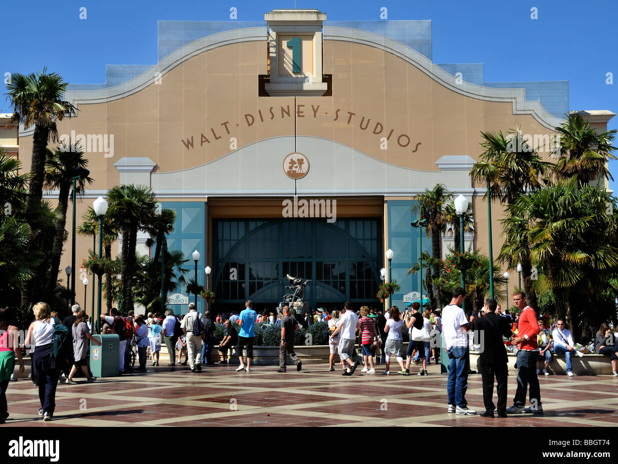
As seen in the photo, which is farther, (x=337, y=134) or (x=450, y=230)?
(x=337, y=134)

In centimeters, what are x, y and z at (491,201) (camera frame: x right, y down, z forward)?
(1182, -197, 4406)

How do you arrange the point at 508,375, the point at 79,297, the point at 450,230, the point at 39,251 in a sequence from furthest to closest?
1. the point at 79,297
2. the point at 450,230
3. the point at 39,251
4. the point at 508,375

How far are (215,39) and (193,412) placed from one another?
39.7 meters

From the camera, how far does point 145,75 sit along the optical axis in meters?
46.0

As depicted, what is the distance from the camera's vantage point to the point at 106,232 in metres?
34.9

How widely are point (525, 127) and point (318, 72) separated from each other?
1450 cm

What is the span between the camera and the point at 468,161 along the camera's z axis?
150 ft

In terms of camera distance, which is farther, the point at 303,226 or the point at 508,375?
the point at 303,226

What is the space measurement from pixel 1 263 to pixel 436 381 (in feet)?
39.3

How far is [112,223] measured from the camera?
34.3 meters

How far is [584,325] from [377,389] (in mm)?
11857

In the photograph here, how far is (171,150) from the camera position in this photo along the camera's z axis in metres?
45.7

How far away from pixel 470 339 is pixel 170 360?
31.0 feet

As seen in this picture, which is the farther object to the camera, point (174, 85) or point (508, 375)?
point (174, 85)

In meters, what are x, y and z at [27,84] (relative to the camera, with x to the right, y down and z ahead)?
(-10.02, -5.27, 24.32)

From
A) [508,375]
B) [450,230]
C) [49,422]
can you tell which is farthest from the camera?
[450,230]

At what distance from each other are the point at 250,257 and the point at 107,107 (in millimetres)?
14399

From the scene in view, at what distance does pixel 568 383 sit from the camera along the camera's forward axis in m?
14.7

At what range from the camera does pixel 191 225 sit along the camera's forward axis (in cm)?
4544

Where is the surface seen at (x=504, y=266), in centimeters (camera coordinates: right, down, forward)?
(1308, 228, 4565)

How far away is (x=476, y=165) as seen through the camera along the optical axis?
26015 millimetres

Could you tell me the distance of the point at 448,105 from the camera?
46.0 m
